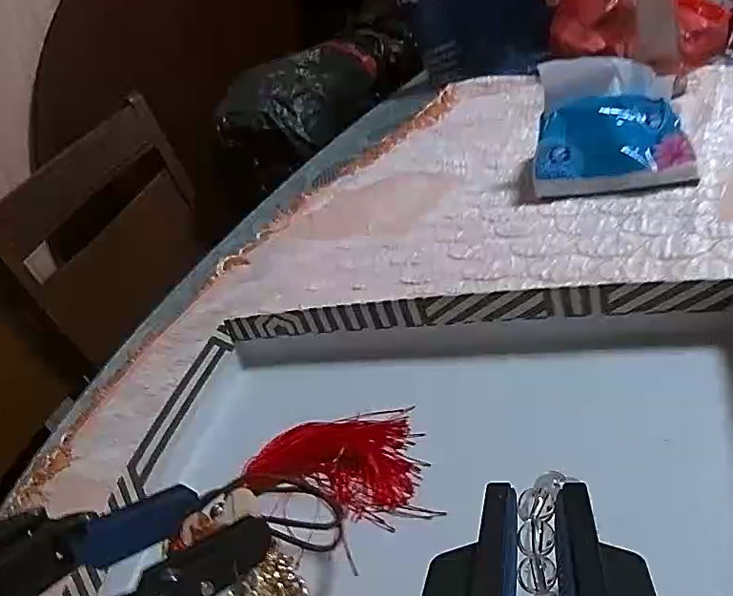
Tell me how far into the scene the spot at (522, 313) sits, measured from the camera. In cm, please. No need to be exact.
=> Close to 31 cm.
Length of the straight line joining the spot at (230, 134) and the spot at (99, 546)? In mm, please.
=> 776 mm
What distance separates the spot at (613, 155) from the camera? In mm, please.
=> It's 417 mm away.
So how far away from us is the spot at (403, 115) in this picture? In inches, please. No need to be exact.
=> I'd estimate 31 in.
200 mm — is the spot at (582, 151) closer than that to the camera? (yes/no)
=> No
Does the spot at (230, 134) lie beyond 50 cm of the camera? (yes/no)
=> Yes
